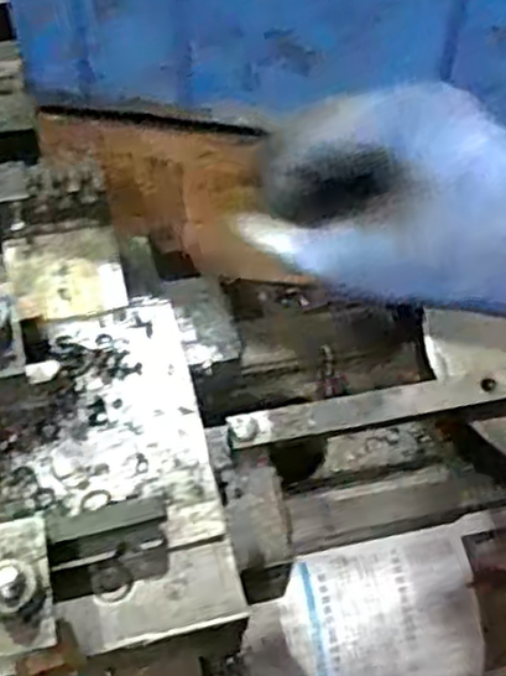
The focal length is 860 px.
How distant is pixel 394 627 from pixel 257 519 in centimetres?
14.6

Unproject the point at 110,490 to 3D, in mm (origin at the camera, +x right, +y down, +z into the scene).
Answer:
(-68, 73, 400)

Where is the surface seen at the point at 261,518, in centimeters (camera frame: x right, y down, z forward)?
(0.4, 9.7, 45.5)

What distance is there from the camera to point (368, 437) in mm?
532

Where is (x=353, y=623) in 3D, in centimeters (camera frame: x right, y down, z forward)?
(6.3, 18.1, 53.2)

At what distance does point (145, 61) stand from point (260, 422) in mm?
245

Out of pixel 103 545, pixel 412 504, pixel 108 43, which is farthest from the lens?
pixel 108 43

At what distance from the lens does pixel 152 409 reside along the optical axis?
0.425 meters

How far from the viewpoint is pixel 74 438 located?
0.413m

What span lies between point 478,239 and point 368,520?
24.5 cm

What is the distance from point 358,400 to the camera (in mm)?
485

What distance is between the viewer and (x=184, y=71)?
0.553 m

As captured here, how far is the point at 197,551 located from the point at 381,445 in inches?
7.12

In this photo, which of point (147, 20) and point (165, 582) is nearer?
point (165, 582)

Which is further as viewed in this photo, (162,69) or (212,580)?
(162,69)

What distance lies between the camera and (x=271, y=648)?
527 mm

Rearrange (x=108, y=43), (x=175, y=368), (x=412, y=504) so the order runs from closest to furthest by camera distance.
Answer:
(x=175, y=368)
(x=412, y=504)
(x=108, y=43)

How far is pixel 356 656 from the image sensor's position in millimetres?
531

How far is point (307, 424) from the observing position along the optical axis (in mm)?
472

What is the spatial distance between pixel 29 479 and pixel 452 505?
0.244 meters

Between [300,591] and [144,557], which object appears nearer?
[144,557]

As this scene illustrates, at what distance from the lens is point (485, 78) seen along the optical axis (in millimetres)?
530

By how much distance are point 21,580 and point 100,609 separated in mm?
65
